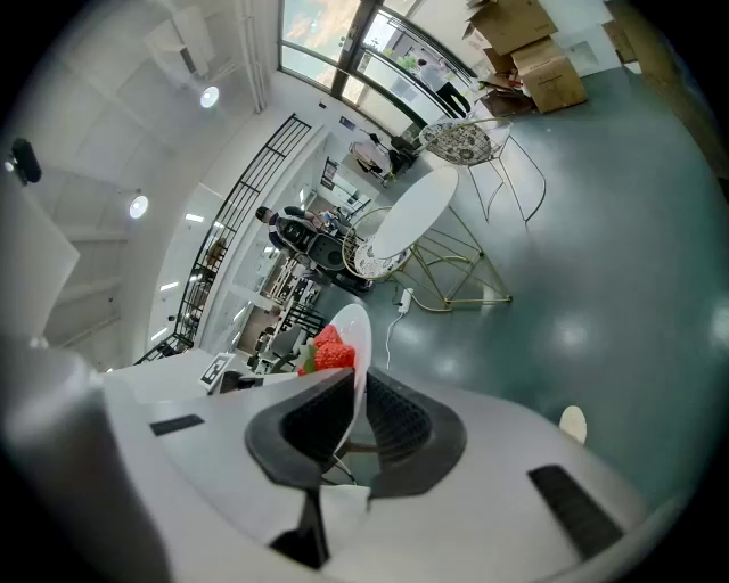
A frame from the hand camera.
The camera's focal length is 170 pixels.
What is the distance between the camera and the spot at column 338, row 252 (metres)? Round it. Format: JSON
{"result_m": 1.75}

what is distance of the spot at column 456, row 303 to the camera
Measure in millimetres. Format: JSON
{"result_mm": 1024}

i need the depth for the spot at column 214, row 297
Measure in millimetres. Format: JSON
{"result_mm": 4050}

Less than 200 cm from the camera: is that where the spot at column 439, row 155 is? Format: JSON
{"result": true}

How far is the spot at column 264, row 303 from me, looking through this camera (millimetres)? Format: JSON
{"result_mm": 4577}

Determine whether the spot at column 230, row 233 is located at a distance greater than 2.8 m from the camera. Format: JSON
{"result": true}

